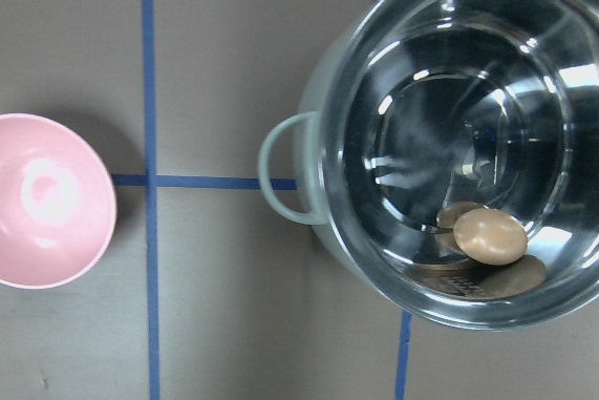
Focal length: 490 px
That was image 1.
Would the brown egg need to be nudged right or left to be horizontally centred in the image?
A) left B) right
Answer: A
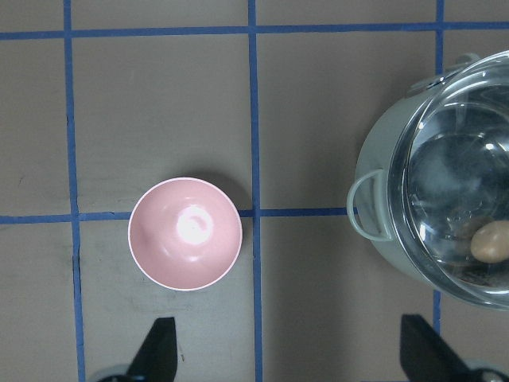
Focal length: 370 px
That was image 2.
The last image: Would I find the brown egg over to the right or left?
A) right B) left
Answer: A
